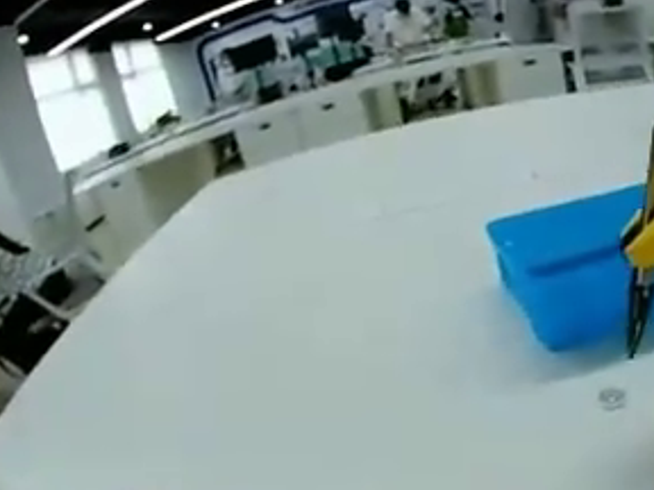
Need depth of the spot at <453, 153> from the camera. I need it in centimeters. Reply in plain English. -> The z-distance from the camera to the spot at <453, 153> is 77.4 centimeters.
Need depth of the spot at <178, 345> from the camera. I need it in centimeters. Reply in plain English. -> The z-distance from the camera to the spot at <178, 345> is 46.7 centimeters.
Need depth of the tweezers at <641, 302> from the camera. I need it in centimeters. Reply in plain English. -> The z-distance from the camera to the tweezers at <641, 302> is 19.2 centimeters.
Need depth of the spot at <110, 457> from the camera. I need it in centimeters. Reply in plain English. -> The z-distance from the camera to the spot at <110, 457> is 33.6 centimeters.
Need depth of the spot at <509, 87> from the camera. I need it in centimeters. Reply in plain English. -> The z-distance from the camera to the spot at <509, 87> is 254.8 centimeters.
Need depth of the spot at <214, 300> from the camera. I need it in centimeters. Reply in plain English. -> The z-distance from the camera to the spot at <214, 300> is 53.7 centimeters.
